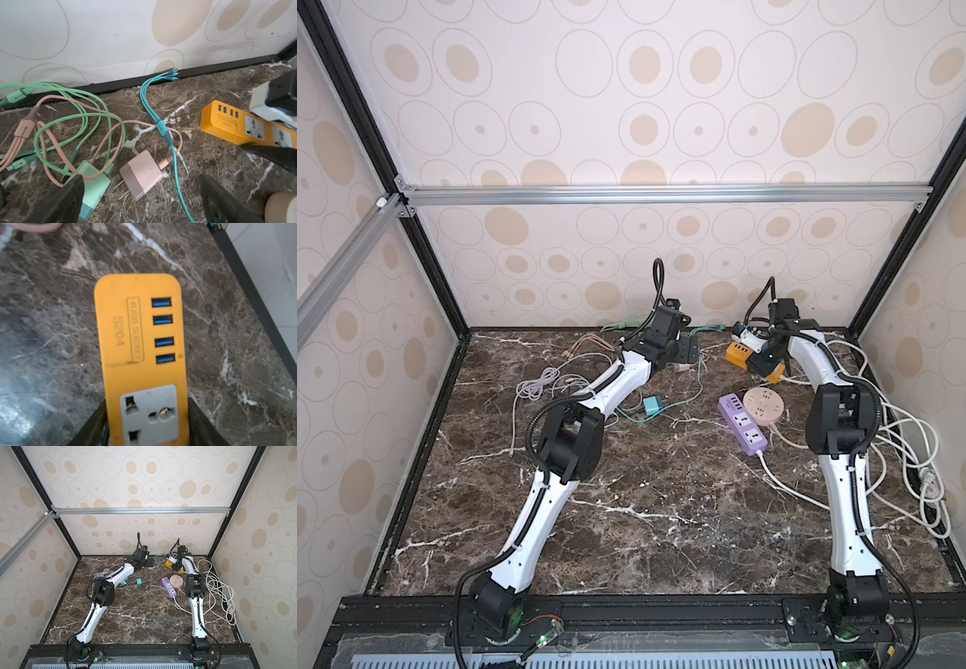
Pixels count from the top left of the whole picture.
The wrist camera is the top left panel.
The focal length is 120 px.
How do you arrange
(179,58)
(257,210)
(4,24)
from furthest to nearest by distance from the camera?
(179,58)
(257,210)
(4,24)

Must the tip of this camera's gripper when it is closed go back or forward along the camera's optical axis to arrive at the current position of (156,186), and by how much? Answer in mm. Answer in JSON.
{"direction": "forward", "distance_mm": 89}

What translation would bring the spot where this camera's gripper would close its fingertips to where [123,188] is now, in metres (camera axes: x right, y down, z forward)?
(-0.030, 0.050, 0.080)

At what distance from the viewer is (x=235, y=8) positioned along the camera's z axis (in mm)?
232

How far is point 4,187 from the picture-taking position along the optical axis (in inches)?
5.72

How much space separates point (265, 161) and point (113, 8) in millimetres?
340

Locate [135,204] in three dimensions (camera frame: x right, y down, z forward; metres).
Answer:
(-0.019, 0.118, 0.168)

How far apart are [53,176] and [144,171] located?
0.122 m

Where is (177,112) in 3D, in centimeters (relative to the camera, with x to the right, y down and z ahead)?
(5.5, 0.2, 24.1)

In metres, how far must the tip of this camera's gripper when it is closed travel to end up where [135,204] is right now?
0.101

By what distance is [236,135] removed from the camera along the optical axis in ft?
0.696

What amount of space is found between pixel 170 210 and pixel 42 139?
0.671 feet

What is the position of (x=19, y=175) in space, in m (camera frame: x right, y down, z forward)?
(-0.169, 0.078, 0.153)

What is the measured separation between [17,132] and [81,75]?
0.415 ft

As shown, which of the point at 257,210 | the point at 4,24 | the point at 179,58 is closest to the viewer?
the point at 4,24

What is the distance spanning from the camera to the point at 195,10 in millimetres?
208

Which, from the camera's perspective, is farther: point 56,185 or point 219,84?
point 219,84

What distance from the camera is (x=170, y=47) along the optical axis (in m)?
0.255

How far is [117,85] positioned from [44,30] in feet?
0.439

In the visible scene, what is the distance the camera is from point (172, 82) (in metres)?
0.268

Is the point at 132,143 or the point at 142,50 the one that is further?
the point at 142,50

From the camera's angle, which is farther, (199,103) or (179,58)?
(179,58)

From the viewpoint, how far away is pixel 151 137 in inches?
8.28

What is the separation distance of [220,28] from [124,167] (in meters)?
0.304

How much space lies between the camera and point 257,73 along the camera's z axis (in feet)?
1.102

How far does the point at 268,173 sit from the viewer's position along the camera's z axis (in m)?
0.226

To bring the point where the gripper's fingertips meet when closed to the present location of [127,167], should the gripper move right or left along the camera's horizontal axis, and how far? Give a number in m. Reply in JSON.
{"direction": "left", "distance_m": 0.023}
